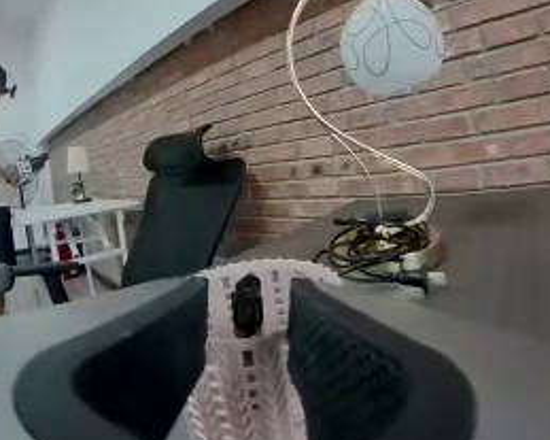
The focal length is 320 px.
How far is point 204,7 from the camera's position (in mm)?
879

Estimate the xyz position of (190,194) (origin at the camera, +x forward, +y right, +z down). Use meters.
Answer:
(1.098, -0.295, -0.082)

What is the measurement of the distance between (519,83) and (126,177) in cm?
192.0

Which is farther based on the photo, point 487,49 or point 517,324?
point 487,49

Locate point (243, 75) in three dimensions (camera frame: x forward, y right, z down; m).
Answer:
(1.015, -0.108, -0.491)

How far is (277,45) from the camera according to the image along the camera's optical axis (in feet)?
2.915

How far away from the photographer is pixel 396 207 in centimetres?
67.4

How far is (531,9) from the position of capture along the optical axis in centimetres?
45.9

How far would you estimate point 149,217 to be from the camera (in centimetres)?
119.1

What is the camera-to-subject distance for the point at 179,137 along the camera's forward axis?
1.049 m

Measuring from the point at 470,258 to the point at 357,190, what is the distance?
0.496 m

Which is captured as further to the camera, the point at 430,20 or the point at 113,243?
the point at 113,243

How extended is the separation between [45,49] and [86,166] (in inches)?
75.59

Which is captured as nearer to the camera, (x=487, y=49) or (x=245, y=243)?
(x=487, y=49)

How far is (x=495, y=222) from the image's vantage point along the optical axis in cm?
45.9

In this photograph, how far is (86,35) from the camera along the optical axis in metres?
1.664

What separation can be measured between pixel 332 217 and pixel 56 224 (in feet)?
4.474
